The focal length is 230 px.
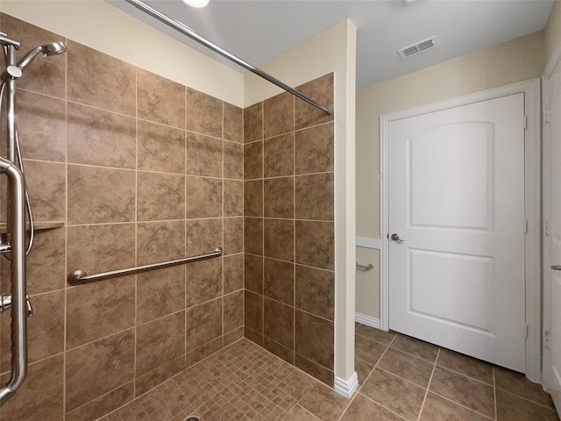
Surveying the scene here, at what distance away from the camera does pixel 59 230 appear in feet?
3.71

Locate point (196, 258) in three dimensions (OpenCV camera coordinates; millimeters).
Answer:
(-583, 333, 1602)

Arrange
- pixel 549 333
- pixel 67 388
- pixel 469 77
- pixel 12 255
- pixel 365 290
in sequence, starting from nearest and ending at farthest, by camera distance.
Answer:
pixel 12 255 < pixel 67 388 < pixel 549 333 < pixel 469 77 < pixel 365 290

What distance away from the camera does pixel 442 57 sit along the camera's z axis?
1724mm

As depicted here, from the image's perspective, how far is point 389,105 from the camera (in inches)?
80.9

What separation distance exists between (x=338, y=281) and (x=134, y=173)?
1.39 metres

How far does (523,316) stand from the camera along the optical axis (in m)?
1.53

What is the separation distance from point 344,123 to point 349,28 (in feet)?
1.82

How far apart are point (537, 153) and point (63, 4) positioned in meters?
2.79

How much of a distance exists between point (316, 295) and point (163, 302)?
0.99 m

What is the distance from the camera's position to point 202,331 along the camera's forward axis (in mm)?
1685

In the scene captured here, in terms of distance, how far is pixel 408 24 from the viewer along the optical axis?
140cm

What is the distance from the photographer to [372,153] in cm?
216

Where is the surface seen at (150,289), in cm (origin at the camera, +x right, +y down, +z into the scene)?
(-81, 49, 143)

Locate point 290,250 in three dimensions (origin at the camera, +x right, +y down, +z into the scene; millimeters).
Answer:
(72, 284, 1635)

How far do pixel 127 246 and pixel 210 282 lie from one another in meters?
0.63

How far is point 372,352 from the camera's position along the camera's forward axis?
5.90 ft

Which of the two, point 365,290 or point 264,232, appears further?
point 365,290

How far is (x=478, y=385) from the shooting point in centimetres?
147

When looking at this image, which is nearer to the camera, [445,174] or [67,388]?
[67,388]

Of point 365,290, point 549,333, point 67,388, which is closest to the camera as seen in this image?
point 67,388

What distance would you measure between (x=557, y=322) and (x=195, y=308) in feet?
7.04
